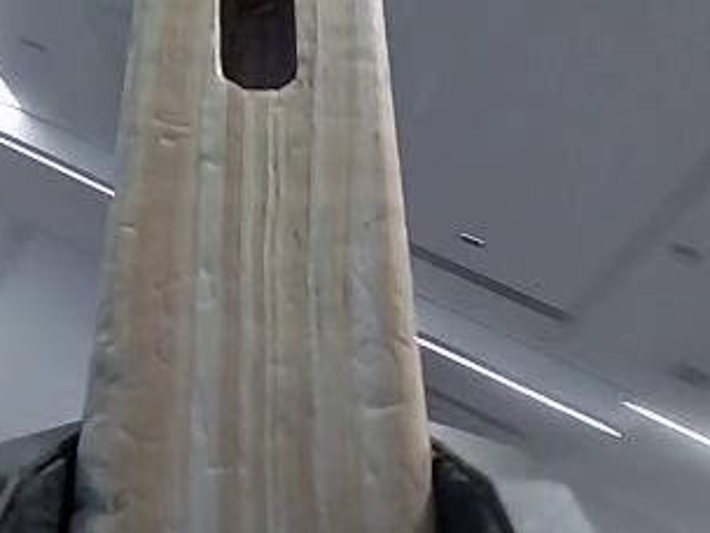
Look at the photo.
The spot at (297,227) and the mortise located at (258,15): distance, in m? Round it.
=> 0.04 m
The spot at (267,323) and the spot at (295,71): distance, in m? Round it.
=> 0.04 m
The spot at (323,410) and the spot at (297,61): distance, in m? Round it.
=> 0.05 m
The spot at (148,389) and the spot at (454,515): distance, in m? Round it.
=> 0.04 m
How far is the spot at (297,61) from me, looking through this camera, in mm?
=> 111 mm
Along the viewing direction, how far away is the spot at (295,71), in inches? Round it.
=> 4 in
